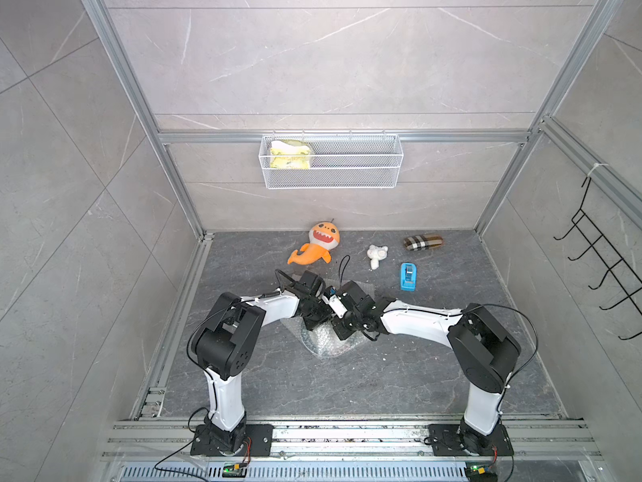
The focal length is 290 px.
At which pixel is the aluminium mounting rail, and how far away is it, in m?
(338, 452), 0.744 m
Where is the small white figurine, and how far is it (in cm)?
(375, 254), 110.9 cm
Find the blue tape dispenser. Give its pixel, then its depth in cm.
(409, 269), 104.2 cm
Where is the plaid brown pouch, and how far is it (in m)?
(419, 242), 1.143 m
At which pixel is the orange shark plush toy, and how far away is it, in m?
(324, 235), 1.095 m
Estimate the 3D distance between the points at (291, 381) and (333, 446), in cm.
19.9
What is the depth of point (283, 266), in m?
1.115
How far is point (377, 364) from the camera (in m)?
0.880
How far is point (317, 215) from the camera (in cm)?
120.3
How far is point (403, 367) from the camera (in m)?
0.874
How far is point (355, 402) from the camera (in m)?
0.809
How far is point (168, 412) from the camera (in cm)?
79.9
